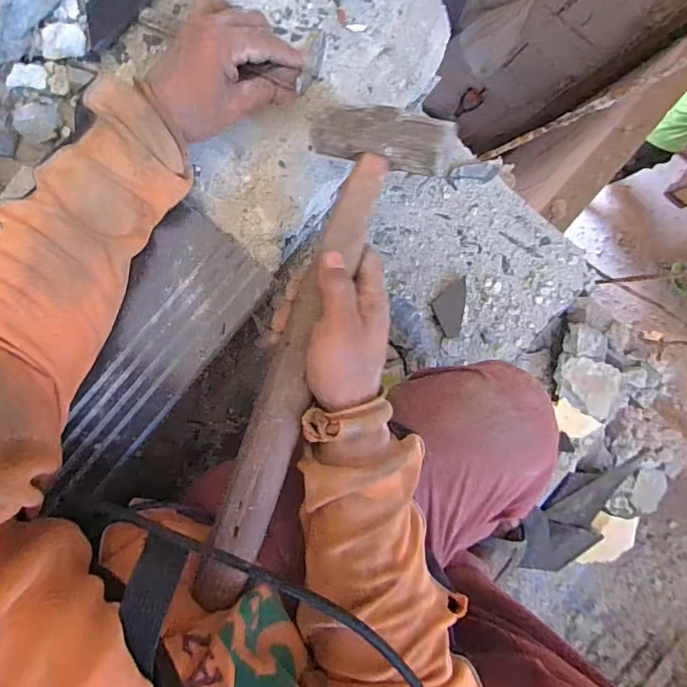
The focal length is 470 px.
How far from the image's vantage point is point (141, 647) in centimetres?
23.3

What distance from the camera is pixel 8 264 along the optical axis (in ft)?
0.949

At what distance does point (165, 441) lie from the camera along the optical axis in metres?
0.548

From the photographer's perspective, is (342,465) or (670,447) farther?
(670,447)

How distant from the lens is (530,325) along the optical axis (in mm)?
603

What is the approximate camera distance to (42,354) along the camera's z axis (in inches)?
12.19

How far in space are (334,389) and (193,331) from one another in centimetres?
14.1

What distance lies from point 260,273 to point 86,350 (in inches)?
5.94

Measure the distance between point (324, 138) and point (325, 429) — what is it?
0.209m

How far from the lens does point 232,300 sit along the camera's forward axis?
38.5 cm

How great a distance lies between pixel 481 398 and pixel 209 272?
0.791 feet

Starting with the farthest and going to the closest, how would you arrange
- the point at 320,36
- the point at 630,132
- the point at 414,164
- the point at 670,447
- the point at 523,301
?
the point at 630,132 > the point at 670,447 > the point at 523,301 > the point at 320,36 > the point at 414,164

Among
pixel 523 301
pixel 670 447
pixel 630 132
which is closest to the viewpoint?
pixel 523 301

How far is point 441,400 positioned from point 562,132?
1.601 m

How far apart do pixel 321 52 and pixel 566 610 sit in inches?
50.84

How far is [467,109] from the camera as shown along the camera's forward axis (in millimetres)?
2367

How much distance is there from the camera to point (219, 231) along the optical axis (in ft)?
1.265

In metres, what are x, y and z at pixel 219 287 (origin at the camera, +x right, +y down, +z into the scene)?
(-0.106, -0.050, 0.383)

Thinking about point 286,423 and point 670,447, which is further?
point 670,447

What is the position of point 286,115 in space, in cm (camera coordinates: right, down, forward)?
(-5.1, -20.1, 38.6)

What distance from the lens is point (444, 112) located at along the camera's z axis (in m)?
2.476

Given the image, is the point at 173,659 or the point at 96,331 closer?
the point at 173,659

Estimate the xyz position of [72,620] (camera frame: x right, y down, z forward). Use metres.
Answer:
(-0.120, 0.120, 0.207)
